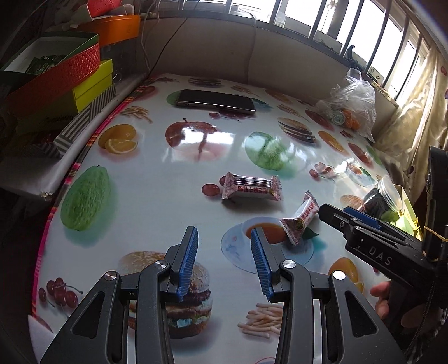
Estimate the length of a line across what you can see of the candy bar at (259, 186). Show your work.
True span: about 7.2 cm
Edges: (223, 185), (281, 187)
Span in pixels = sqrt((281 - 223)^2 + (187 - 185)^2) = 58 px
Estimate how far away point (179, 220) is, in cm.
17.0
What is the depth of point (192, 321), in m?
0.116
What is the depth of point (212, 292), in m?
0.135
